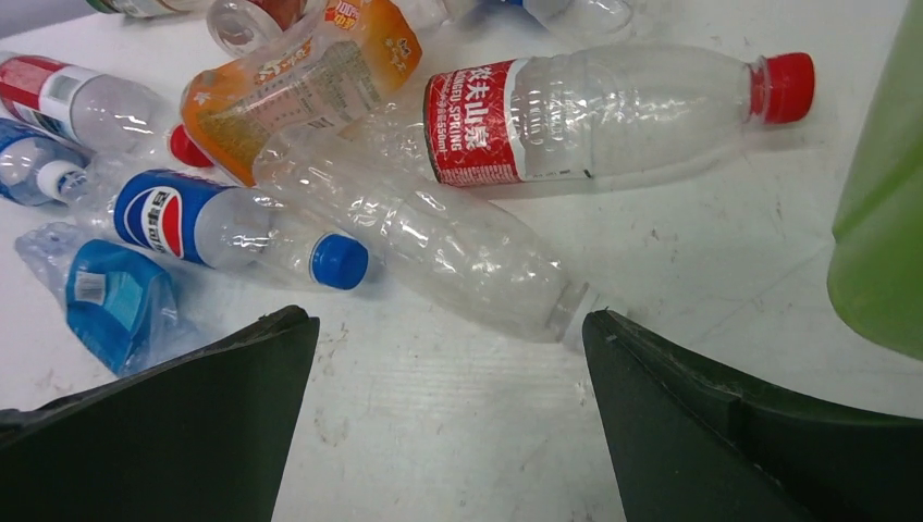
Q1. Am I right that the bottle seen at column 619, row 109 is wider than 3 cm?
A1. Yes

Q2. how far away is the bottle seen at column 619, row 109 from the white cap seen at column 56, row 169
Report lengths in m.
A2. ~0.418 m

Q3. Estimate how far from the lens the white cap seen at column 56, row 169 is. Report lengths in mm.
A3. ~367 mm

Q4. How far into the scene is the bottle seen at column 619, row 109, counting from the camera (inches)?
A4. ~9.4 in

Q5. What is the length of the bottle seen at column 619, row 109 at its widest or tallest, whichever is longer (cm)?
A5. ~21.8 cm

